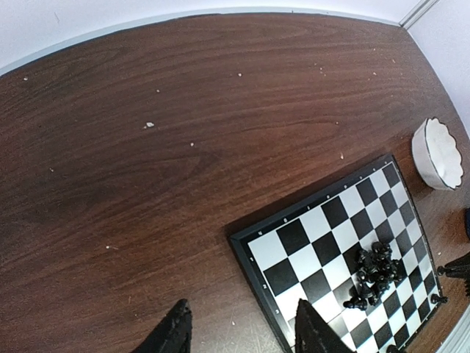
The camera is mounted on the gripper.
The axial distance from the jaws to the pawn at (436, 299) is 0.121 m.
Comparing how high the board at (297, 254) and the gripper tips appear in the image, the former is higher.
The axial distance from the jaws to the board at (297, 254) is 0.138 m.
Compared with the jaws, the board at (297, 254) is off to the right.
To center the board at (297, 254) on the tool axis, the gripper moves 0.058 m to the right and 0.086 m down.
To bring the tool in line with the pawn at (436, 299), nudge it right.
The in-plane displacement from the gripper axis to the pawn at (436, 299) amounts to 0.310 m to the right and 0.198 m down.
